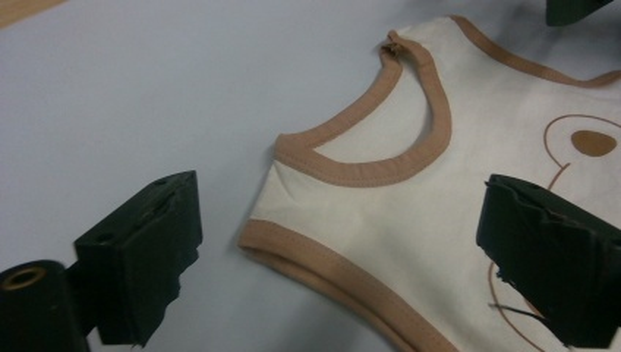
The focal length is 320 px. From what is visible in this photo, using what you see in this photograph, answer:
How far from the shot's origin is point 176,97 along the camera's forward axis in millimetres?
178

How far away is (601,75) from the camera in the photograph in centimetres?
21.8

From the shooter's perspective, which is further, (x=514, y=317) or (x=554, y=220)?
(x=514, y=317)

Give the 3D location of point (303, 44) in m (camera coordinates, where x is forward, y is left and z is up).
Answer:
(0.210, 0.004, 0.087)

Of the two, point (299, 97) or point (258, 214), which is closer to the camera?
point (258, 214)

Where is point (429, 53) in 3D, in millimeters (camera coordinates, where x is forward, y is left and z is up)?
(204, -77, 79)

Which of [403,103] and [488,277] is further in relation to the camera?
[403,103]

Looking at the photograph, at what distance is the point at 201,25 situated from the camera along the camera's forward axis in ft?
0.696

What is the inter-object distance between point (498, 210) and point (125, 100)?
18.5 centimetres

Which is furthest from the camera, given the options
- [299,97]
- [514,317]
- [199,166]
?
[299,97]

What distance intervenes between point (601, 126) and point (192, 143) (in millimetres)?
238

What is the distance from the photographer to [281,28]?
0.217 metres

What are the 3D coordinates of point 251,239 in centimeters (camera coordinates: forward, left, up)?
(13.0, 2.4, -2.6)

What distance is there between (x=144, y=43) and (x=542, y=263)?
0.750 feet

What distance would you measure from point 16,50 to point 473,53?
29.0 cm

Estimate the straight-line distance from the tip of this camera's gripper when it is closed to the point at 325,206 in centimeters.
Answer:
3.7

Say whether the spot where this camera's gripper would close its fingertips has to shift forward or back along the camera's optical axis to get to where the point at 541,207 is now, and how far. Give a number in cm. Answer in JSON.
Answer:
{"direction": "back", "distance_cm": 4.1}

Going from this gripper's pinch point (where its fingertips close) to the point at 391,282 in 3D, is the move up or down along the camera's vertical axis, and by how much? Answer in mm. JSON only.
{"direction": "down", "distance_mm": 37}

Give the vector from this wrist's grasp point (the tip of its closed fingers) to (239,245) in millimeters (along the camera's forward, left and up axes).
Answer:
(16, 39, -21)

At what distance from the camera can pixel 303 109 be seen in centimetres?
18.1

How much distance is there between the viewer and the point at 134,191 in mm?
148

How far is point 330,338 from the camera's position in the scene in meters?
0.122

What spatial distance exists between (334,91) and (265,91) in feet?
0.133

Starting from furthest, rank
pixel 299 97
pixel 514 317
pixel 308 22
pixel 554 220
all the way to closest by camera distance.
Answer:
pixel 308 22 > pixel 299 97 > pixel 514 317 > pixel 554 220

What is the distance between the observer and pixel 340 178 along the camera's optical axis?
0.158 meters

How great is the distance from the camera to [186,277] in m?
0.129
